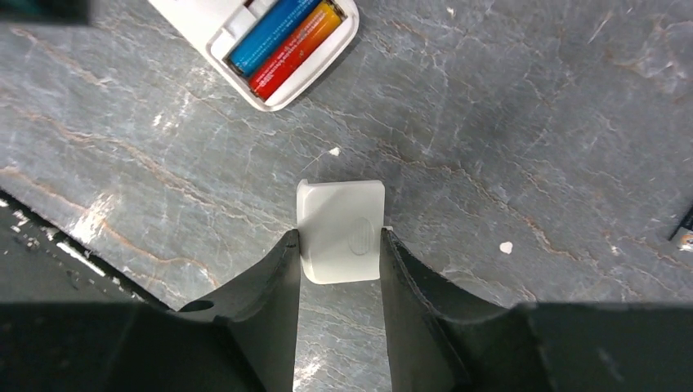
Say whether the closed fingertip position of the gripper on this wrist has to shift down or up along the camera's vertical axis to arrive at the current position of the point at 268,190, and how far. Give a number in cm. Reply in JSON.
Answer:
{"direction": "up", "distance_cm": 2.0}

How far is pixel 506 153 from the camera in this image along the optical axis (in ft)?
0.523

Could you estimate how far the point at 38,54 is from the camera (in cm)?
14.5

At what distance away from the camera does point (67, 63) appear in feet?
0.481

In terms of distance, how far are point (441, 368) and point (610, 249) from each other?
0.549ft

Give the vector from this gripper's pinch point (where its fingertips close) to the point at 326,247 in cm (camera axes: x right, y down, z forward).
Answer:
(-0.6, 0.4, -0.2)

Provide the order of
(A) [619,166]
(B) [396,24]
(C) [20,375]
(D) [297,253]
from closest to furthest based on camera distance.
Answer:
(C) [20,375] < (D) [297,253] < (B) [396,24] < (A) [619,166]

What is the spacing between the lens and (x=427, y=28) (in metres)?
0.142

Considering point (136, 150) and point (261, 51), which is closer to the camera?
point (261, 51)

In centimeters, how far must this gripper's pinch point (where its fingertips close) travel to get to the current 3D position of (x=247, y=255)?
5.7

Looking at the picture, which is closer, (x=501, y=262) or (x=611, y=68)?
(x=611, y=68)

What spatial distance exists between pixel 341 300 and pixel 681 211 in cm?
17.2

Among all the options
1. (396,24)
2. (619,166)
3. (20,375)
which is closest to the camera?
(20,375)

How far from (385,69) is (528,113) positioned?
6.5cm

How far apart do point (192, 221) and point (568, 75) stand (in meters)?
0.182

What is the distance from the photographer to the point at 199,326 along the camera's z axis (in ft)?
0.141

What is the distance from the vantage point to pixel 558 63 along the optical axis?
0.479 feet

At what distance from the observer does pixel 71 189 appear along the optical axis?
0.166 m

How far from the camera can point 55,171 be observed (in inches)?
6.41

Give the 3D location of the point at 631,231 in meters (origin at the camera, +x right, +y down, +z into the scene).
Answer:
(0.142, 0.017, 0.173)

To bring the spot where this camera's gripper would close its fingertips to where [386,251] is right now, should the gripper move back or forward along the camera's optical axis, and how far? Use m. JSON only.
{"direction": "back", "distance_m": 0.030}

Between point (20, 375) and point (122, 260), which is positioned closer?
point (20, 375)

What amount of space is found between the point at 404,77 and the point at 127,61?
0.116 meters

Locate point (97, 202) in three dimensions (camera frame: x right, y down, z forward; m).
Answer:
(-0.119, 0.003, 0.168)

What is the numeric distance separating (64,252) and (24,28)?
0.103 meters

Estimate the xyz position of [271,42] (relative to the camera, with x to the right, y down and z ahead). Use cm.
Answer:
(-2.7, -5.7, 13.1)

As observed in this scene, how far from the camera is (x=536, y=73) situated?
0.147m
